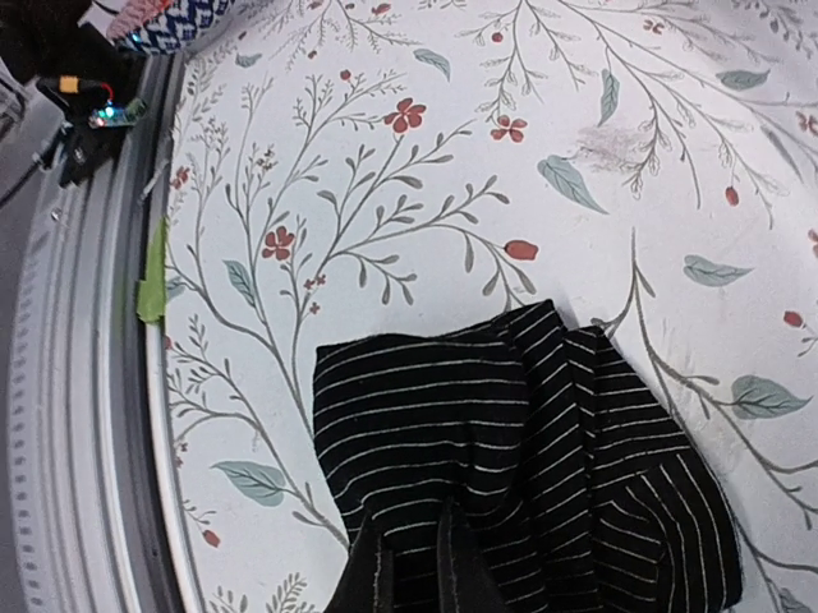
side-to-side offset of the cloth at <518, 418> from fingertips
I need it in mm.
Answer:
right 25 millimeters
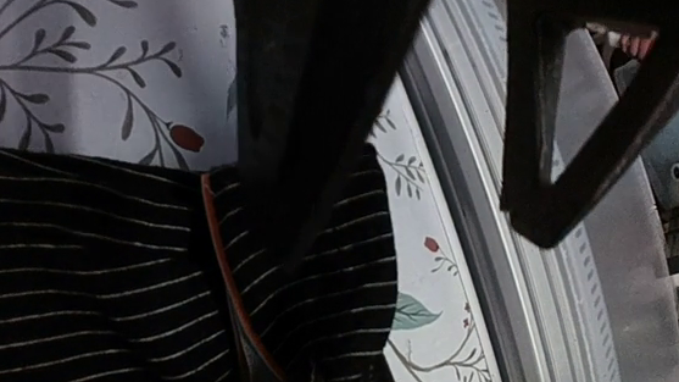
side-to-side offset of the cloth at <93, 332> from fingertips
I need it in mm.
Answer:
left 56 millimeters
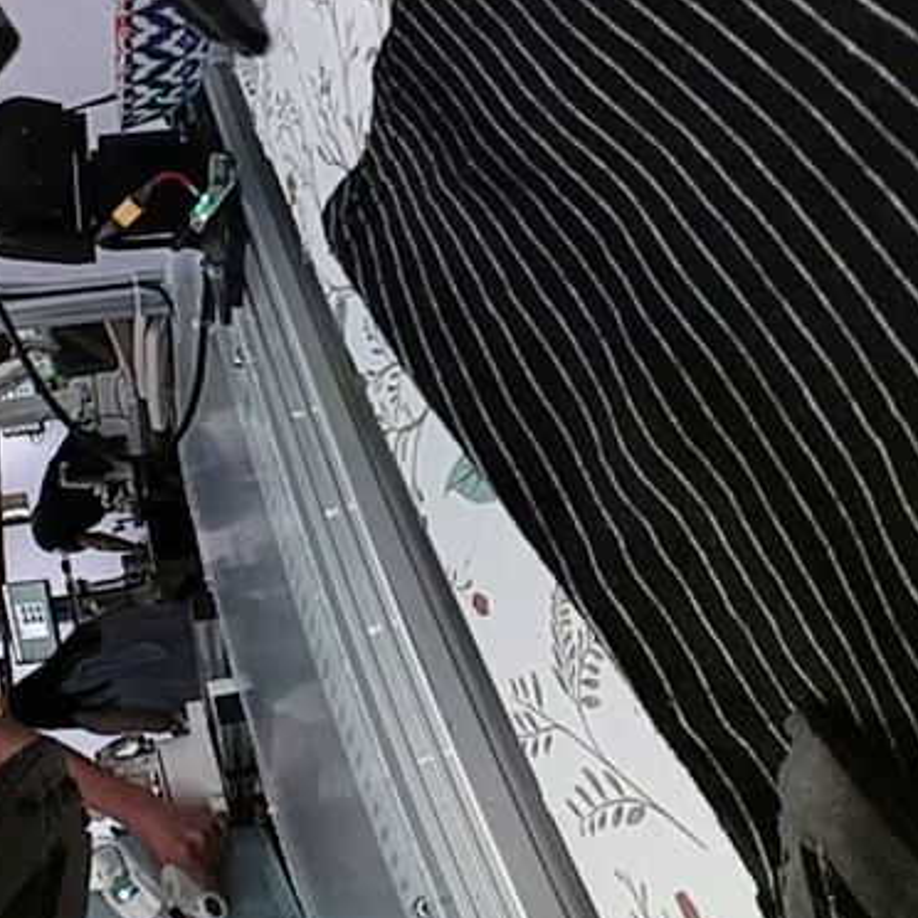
side-to-side offset of the cloth at <771, 213> from fingertips
I need it in mm.
Answer:
right 38 millimeters
